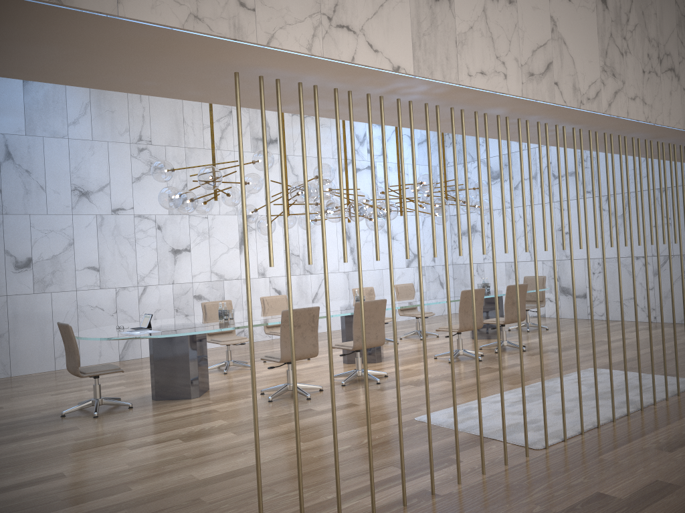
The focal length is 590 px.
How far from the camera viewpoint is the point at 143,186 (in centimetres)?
1044

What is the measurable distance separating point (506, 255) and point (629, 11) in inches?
365

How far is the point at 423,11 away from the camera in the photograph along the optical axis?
3403 mm

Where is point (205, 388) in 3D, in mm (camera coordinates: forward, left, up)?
(7123, 1643, -1586)

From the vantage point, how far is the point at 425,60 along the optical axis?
340 cm

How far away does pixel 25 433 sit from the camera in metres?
5.68

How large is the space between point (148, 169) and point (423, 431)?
295 inches

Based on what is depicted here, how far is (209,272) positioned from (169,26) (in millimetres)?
8899

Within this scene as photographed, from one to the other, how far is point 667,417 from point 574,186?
26.7 ft

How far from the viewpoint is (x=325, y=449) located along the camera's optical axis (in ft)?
15.3

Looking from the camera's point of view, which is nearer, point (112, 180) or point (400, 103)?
point (400, 103)

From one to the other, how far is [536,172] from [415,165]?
10230mm

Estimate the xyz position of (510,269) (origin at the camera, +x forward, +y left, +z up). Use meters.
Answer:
(13.72, -3.89, -0.30)

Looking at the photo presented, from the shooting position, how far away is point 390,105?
398cm

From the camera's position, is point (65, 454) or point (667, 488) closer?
point (667, 488)

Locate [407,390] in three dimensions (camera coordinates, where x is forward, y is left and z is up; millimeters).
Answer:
(6610, -727, -1495)

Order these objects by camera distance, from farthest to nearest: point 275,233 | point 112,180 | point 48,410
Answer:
point 275,233
point 112,180
point 48,410

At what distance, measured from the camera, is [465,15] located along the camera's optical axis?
3628mm

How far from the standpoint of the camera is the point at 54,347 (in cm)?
947

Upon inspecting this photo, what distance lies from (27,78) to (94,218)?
7.34 m

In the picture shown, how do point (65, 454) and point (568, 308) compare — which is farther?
point (568, 308)

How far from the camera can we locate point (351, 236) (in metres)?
13.2

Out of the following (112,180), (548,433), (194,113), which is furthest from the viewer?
(194,113)
